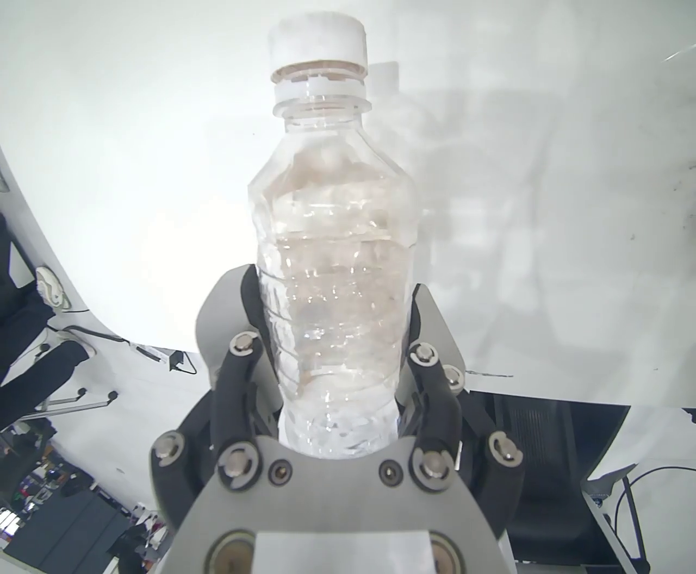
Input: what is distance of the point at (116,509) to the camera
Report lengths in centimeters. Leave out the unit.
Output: 404
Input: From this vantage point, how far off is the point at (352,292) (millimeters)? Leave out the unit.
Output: 88
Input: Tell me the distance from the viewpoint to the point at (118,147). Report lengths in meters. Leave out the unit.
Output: 0.15
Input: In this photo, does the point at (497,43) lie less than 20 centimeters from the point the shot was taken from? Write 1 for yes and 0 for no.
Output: 1
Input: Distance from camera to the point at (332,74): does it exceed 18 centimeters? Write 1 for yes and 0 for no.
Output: 0
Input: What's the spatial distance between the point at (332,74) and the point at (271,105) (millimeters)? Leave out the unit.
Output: 60
